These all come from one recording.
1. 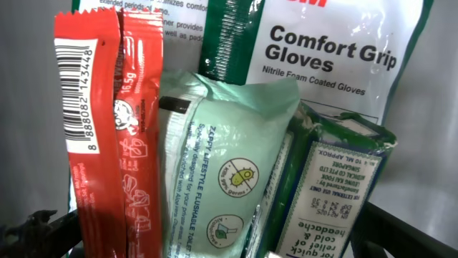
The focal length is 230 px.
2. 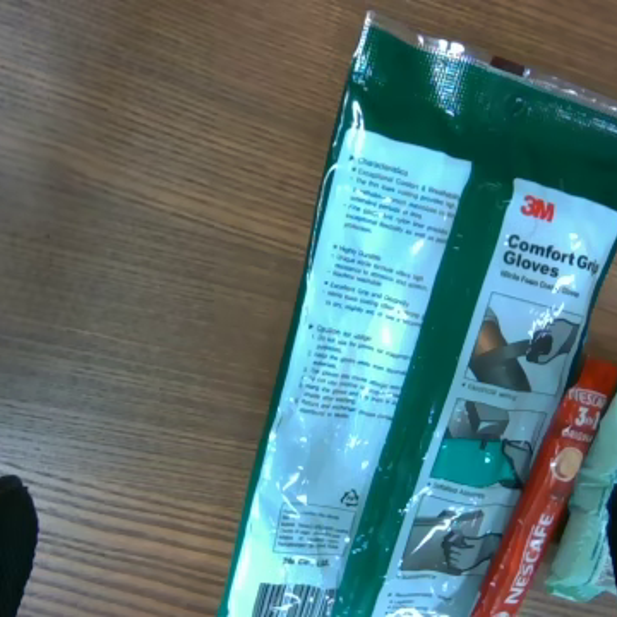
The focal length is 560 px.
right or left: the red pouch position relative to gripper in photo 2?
right
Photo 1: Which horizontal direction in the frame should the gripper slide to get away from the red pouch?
right
